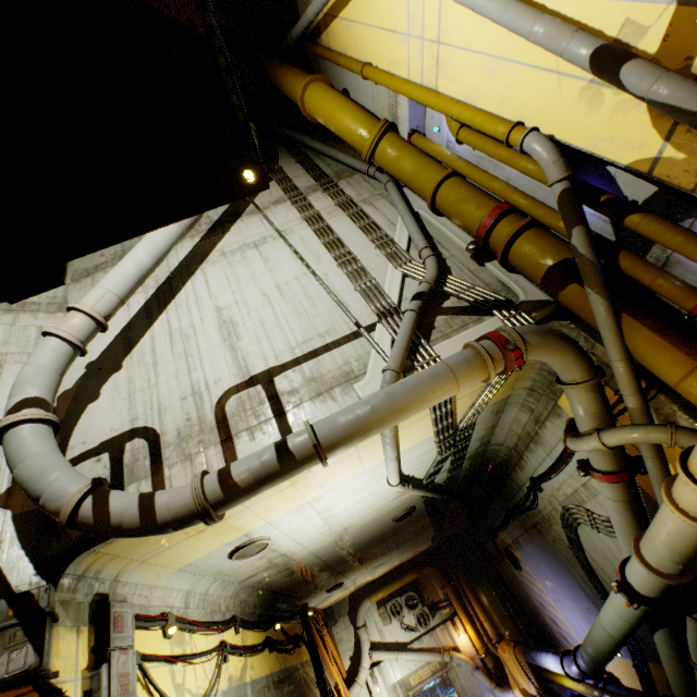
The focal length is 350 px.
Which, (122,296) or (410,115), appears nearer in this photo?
(122,296)

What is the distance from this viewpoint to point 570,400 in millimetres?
5348

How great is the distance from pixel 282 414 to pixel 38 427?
3.13m

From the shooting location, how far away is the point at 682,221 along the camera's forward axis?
407 cm

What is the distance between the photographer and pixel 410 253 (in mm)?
7207

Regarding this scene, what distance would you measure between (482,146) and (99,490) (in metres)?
7.51

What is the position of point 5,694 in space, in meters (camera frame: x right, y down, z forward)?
(-3.57, 3.60, 3.63)

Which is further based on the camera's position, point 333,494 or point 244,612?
point 244,612

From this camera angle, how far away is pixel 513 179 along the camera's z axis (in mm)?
6074

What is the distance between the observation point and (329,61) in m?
8.75

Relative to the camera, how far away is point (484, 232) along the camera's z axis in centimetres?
614

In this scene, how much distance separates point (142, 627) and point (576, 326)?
27.4 feet

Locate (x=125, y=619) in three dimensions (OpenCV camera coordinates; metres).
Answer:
(-3.17, 3.86, 4.96)

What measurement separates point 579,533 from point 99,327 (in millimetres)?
10739

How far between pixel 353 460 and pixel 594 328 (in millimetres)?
4363

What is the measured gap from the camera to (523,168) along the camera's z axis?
5.29 meters

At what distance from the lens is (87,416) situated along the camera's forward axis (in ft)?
19.0

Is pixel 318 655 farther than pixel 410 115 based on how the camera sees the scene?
Yes

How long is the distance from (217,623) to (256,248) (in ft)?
27.1

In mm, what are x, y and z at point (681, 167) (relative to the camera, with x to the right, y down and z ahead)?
(3347, -1824, 3506)

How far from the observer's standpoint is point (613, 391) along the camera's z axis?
17.9 ft

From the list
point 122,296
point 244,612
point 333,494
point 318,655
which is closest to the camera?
point 122,296

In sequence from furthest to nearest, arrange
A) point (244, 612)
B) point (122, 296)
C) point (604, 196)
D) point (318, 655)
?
point (318, 655) > point (244, 612) > point (122, 296) > point (604, 196)
